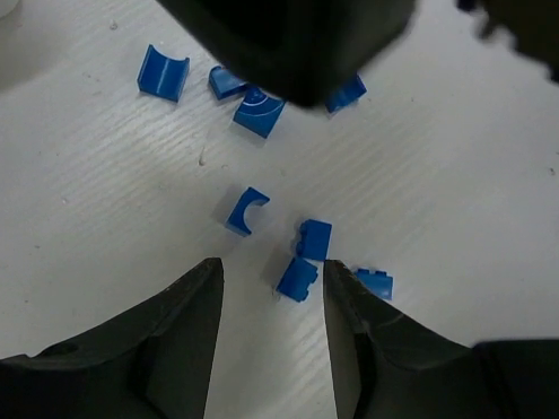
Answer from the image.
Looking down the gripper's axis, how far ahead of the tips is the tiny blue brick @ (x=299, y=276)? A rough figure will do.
1 centimetre
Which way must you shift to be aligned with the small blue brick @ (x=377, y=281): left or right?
right
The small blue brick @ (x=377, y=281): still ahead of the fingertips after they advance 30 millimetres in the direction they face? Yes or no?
no
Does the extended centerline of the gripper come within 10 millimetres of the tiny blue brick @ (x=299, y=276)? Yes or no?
no
